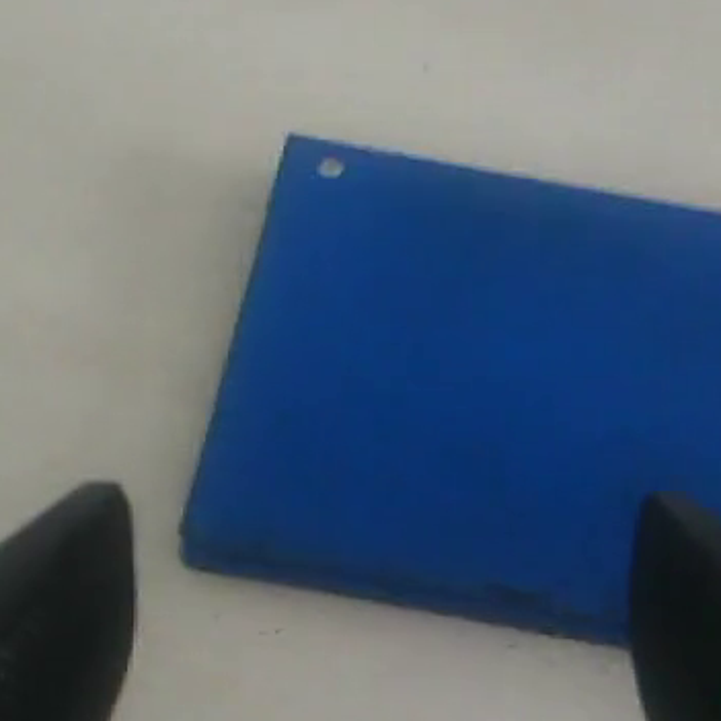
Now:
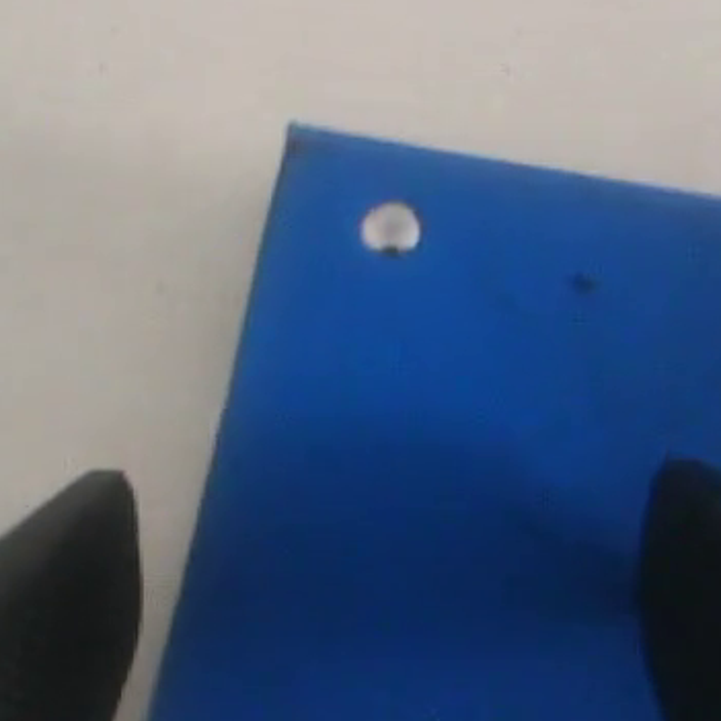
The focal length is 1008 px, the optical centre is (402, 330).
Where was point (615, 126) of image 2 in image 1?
[444, 153]
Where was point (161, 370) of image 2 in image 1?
[241, 237]
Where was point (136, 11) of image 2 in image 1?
[223, 100]
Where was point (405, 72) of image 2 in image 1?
[349, 129]
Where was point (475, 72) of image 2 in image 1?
[381, 130]
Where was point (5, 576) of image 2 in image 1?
on the gripper
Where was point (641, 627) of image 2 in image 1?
on the gripper
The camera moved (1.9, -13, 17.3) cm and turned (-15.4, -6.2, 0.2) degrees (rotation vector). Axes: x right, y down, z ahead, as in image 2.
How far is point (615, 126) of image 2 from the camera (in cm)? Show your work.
Same point in image 1: (444, 153)
Lens distortion: small
Corrected for the turn = (444, 153) rotated by (15.4, 6.2, -0.2) degrees = (563, -152)
Parallax in y = -152 − 126 = -278 px
Pixels from centre = -152 − 330 = -482 px
Depth = (focal length × move down − pixels from centre × move ahead) ÷ parallax = (1008 × (-13) − (-482) × 17.3) ÷ (-278) = (-13104 − (-8338.6)) ÷ (-278) = -4765.4 ÷ (-278) = 17.1 cm
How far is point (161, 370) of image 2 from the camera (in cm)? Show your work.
Same point in image 1: (241, 237)
Lens distortion: small
Corrected for the turn = (241, 237) rotated by (15.4, 6.2, -0.2) degrees = (345, -47)
Parallax in y = -47 − 370 = -417 px
Pixels from centre = -47 − 330 = -377 px
Depth = (focal length × move down − pixels from centre × move ahead) ÷ parallax = (1008 × (-13) − (-377) × 17.3) ÷ (-417) = (-13104 − (-6522.1)) ÷ (-417) = -6581.9 ÷ (-417) = 15.8 cm
